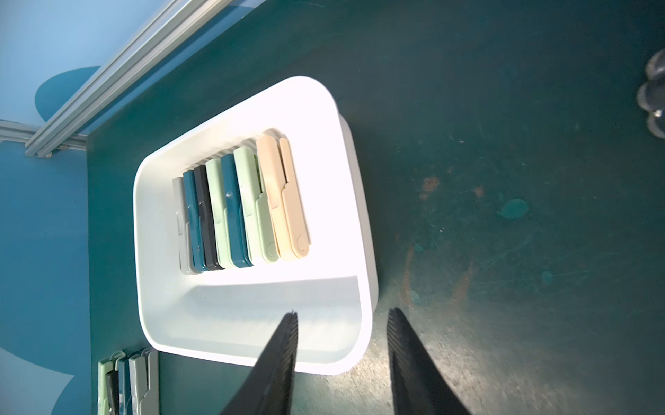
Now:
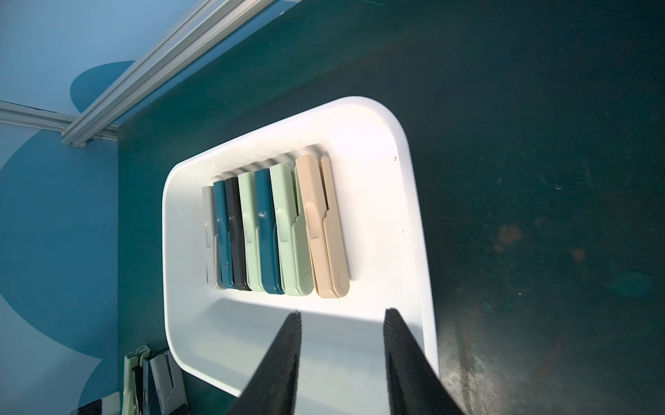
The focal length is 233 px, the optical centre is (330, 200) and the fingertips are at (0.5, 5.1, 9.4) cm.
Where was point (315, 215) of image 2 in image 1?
[274, 188]
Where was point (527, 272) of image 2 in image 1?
[444, 212]
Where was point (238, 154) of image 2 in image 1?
[204, 142]
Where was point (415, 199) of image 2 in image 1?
[355, 163]
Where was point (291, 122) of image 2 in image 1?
[247, 105]
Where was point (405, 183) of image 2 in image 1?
[347, 148]
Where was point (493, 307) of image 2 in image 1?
[422, 246]
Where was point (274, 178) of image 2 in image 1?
[237, 160]
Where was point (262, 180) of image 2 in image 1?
[227, 163]
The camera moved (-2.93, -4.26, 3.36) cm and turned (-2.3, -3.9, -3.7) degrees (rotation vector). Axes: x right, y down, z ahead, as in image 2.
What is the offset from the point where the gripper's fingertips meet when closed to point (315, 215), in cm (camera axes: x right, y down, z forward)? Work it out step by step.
Same point in image 1: (274, 188)
Lens distortion: small
With the camera's turn undone = (274, 188) rotated by (2.3, 3.9, 3.7) degrees = (292, 176)
Parallax in y = 176 - 215 = -39 px
Pixels from centre = 176 - 200 = -24 px
Depth = (focal length * move down - pixels from centre * move ahead) / parallax = (233 * (-4.26) - (-24) * 3.36) / (-39) = (-992.58 - (-80.64)) / (-39) = -911.94 / (-39) = 23.4 cm
Right of the camera = (x - centre x) * depth / focal length = (315 - 330) * 23.4 / 233 = -1.5 cm
Down from the camera = (y - centre y) * depth / focal length = (215 - 200) * 23.4 / 233 = 1.5 cm
Offset = (right, down, depth) - fingertips = (-1.5, 1.5, 23.4) - (0.5, 5.1, 9.4) = (-2.0, -3.6, 14.0) cm
Between the fingers? no
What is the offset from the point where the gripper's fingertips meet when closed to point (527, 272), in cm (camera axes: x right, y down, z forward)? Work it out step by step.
Same point in image 1: (444, 212)
Lens distortion: small
With the camera's turn undone = (444, 212) rotated by (2.3, 3.9, 3.7) degrees = (463, 211)
Parallax in x = 463 - 527 = -64 px
Pixels from centre = 463 - 330 = 133 px
Depth = (focal length * move right - pixels from centre * move ahead) / parallax = (233 * (-2.93) - 133 * 3.36) / (-64) = (-682.69 - 446.88) / (-64) = -1129.57 / (-64) = 17.6 cm
Right of the camera: about 14.8 cm
Down from the camera: about 5.1 cm
Offset = (right, down, depth) - fingertips = (14.8, 5.1, 17.6) - (0.5, 5.1, 9.4) = (14.3, 0.0, 8.2) cm
Between the fingers? no
